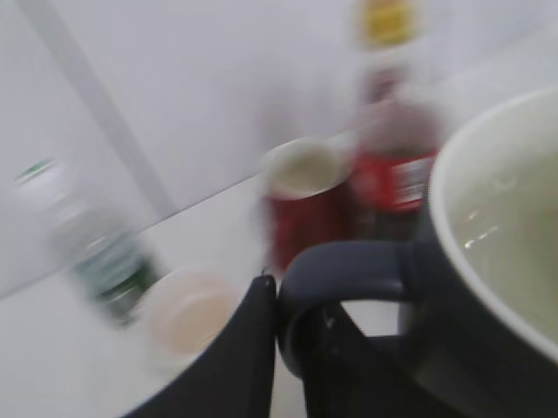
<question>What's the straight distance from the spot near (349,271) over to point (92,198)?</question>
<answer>around 10 inches</answer>
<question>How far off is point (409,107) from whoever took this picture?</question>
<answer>around 10 inches</answer>
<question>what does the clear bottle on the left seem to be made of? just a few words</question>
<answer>clear plastic, it seems</answer>
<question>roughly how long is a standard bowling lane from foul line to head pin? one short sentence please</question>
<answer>it's about 60 feet, or roughly 18 meters.</answer>
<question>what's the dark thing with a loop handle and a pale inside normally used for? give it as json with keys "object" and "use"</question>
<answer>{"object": "mug", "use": "holding drinks like coffee or tea"}</answer>
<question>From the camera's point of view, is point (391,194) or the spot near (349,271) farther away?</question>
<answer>point (391,194)</answer>
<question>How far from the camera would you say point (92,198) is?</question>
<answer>around 12 inches</answer>
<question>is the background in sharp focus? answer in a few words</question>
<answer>no, it's blurry</answer>
